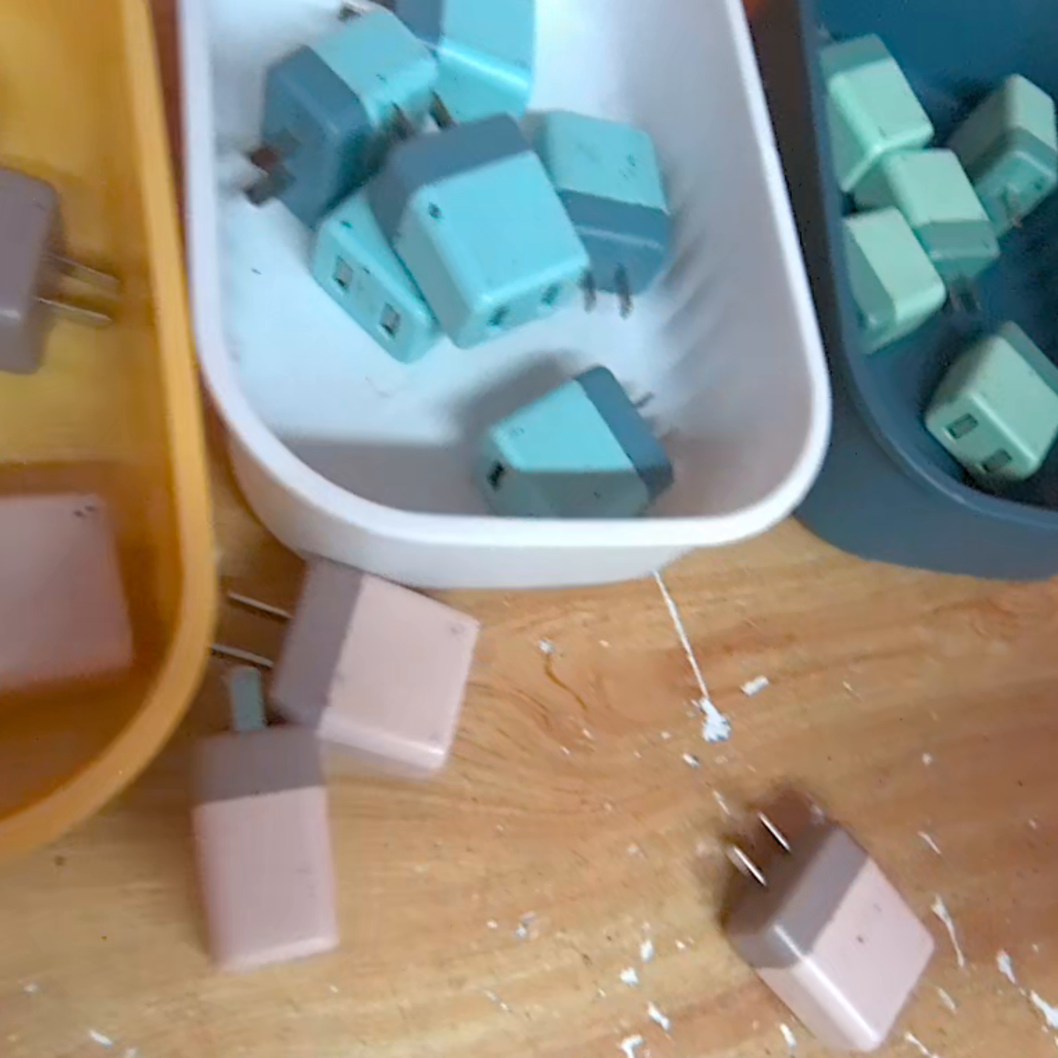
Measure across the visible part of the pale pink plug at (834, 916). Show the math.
Actual size ≈ 4.4 cm
Endpoints: (764, 981), (884, 872)
Size in pixels = √((884 - 764)² + (981 - 872)²) = 162 px
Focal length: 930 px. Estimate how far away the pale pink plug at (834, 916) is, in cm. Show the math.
Depth = focal length · actual size / size in pixels = 930 · 4.4 / 162 = 25.3 cm
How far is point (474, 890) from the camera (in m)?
0.247
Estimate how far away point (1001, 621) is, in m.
0.348
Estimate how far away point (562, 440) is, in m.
0.262
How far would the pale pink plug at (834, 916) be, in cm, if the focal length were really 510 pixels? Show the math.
Depth = focal length · actual size / size in pixels = 510 · 4.4 / 162 = 13.9 cm
